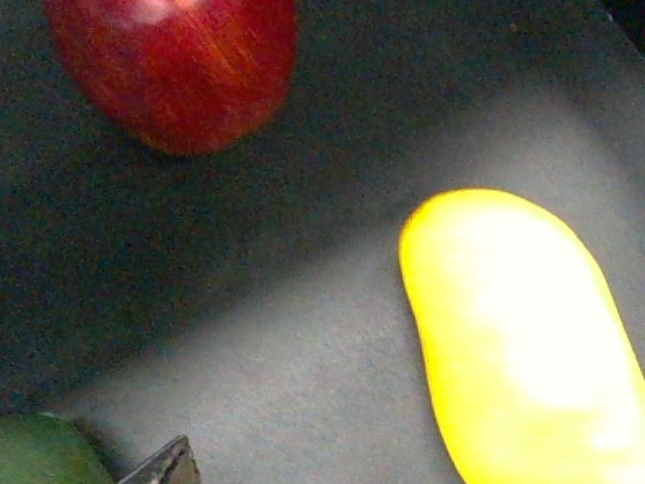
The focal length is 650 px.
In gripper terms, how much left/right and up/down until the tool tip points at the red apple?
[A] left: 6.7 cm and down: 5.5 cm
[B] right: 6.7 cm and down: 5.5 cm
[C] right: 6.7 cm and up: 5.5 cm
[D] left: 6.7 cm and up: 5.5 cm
D
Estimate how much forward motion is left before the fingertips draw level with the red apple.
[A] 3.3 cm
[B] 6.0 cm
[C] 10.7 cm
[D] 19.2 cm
C
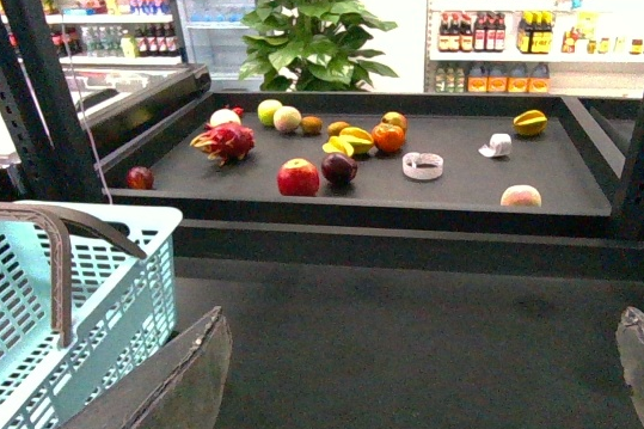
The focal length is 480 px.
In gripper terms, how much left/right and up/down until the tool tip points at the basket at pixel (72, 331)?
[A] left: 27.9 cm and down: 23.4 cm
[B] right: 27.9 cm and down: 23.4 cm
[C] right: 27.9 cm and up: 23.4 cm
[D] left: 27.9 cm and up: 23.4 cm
A
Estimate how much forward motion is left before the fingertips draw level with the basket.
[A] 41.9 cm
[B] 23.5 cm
B
